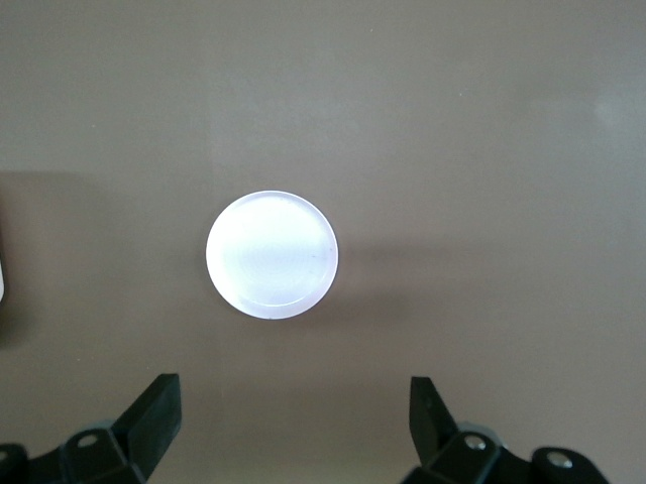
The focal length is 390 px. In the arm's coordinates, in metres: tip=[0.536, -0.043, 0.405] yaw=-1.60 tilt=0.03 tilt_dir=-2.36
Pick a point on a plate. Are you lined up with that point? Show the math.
Plate: pixel (273, 249)
Going straight down, the gripper lands at: (308, 246)
Gap right in the image ≈ -0.051 m
Gap up in the image ≈ -0.003 m
Image right, in the arm's axes = (cos(yaw), sin(yaw)) = (cos(-1.60), sin(-1.60)) = (-0.029, -1.000)
Image up, in the arm's axes = (-sin(yaw), cos(yaw)) = (1.000, -0.029)
Move = gap right · image right + gap up · image up = -0.051 · (-0.029, -1.000) + (-0.003) · (1.000, -0.029) = (-0.002, 0.051) m
Target = tip + move = (0.536, -0.043) + (-0.002, 0.051) = (0.534, 0.008) m
Length of the move = √((-0.002)² + 0.051²) = 0.051 m
Lined up (within 0.02 m)? 0.051 ≥ 0.02, so no
